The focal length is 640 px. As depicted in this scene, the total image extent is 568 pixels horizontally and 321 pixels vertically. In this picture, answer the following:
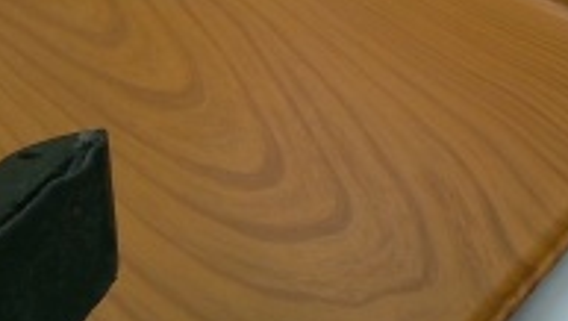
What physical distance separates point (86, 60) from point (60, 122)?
3.0cm

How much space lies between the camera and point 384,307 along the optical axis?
0.566 feet

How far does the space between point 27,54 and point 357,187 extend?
0.456 ft

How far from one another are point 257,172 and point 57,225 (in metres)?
0.126

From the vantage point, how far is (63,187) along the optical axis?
3.19 inches

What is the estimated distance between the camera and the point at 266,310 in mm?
176

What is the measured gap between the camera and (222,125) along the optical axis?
21.8 cm

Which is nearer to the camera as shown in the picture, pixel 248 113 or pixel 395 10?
pixel 248 113

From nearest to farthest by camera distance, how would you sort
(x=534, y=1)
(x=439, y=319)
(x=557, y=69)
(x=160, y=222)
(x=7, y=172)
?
(x=7, y=172) → (x=439, y=319) → (x=160, y=222) → (x=557, y=69) → (x=534, y=1)

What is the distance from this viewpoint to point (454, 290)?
0.173 m

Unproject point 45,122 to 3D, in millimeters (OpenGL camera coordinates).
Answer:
(-80, 14, -228)

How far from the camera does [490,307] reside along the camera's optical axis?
0.169m

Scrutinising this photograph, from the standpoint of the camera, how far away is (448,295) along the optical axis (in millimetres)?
172

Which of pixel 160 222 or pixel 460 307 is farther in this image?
pixel 160 222

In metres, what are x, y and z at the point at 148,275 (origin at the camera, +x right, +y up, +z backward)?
(-0.037, -0.031, -0.186)

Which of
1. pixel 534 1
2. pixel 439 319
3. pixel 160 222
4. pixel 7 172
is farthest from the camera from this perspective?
pixel 534 1

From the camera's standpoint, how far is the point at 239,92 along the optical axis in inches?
8.96

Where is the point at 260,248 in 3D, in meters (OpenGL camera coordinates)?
(-0.006, -0.025, -0.188)

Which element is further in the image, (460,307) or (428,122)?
(428,122)

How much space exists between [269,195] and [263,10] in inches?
3.59

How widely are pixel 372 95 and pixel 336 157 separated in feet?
0.097

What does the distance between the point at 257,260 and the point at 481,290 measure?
62 millimetres

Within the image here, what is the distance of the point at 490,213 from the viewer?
0.187m
